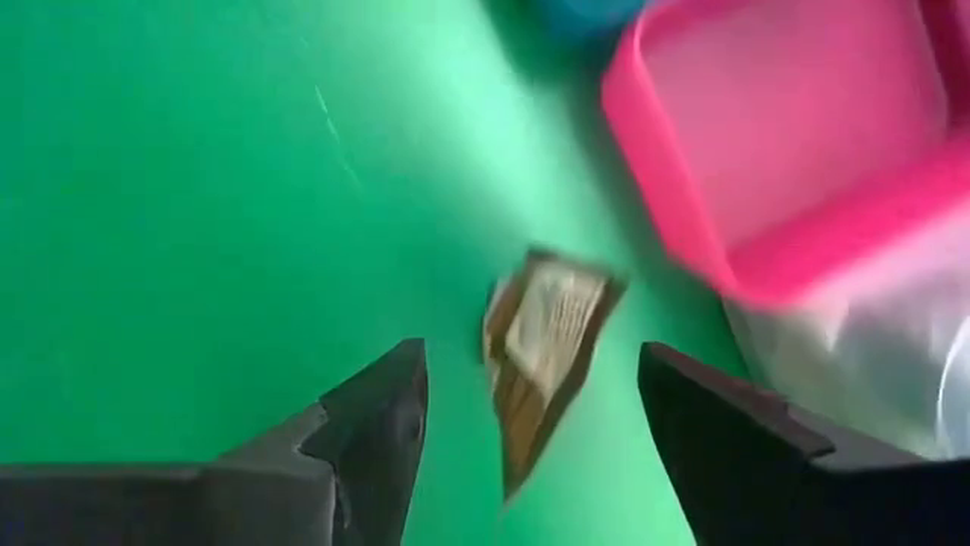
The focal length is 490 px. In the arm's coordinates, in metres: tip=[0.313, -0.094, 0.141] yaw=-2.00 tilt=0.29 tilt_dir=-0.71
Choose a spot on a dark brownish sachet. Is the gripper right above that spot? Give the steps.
Dark brownish sachet: at (538, 357)
Going straight down, the gripper lands at: (490, 287)
Gap right in the picture ≈ 0.011 m
Gap up in the picture ≈ -0.017 m
Picture right, in the arm's axes = (cos(yaw), sin(yaw)) = (cos(-2.00), sin(-2.00)) = (-0.416, -0.909)
Picture up, in the arm's axes = (-sin(yaw), cos(yaw)) = (0.909, -0.416)
Move = gap right × picture right + gap up × picture up = 0.011 × (-0.416, -0.909) + (-0.017) × (0.909, -0.416) = (-0.020, -0.003) m
Goal = tip + move = (0.313, -0.094) + (-0.020, -0.003) = (0.293, -0.097) m
Distance to move = √((-0.020)² + (-0.003)²) = 0.02022 m
Lined up (within 0.02 m)? 0.02022 ≥ 0.02, so no
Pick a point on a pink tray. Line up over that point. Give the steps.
Pink tray: at (788, 137)
Going straight down, the gripper lands at: (490, 287)
Gap right in the picture ≈ 0.151 m
Gap up in the picture ≈ 0.077 m
Picture right, in the arm's axes = (cos(yaw), sin(yaw)) = (cos(-2.00), sin(-2.00)) = (-0.416, -0.909)
Picture up, in the arm's axes = (-sin(yaw), cos(yaw)) = (0.909, -0.416)
Move = gap right × picture right + gap up × picture up = 0.151 × (-0.416, -0.909) + 0.077 × (0.909, -0.416) = (0.007, -0.169) m
Goal = tip + move = (0.313, -0.094) + (0.007, -0.169) = (0.320, -0.263) m
Distance to move = √(0.007² + (-0.169)²) = 0.169 m
Already lined up (within 0.02 m)? 0.169 ≥ 0.02, so no
